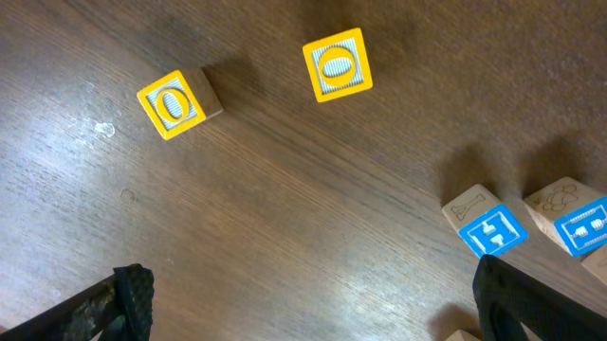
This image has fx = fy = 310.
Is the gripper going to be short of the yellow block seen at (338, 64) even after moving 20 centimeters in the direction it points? No
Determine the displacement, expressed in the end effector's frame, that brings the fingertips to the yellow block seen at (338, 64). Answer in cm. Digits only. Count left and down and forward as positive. [-1.8, -5.2, 9.4]
